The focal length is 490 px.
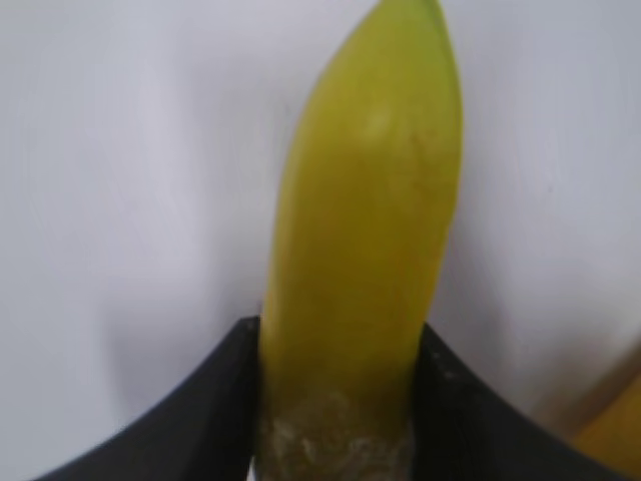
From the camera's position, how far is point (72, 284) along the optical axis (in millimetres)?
157

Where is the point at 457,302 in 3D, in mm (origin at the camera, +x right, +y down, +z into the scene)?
(44, 25, 159)

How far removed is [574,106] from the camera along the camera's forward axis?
147 millimetres

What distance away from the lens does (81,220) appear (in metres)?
0.152

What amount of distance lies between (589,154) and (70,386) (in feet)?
0.596

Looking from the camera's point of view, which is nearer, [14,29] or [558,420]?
[14,29]

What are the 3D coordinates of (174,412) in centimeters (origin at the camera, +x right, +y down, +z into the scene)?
(-2.3, 2.9, 7.8)

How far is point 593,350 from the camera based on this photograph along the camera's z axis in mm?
165

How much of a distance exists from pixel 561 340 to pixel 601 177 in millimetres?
54

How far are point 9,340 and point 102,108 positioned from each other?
3.23 inches

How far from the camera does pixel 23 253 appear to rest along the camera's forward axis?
154 mm

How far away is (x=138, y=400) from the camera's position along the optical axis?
16.7 cm

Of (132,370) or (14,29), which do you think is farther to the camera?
(132,370)

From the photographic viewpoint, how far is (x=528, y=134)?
0.148 meters

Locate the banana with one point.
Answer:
[366,241]

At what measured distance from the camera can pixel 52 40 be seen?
0.139 m

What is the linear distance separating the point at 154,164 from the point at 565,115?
4.86 inches
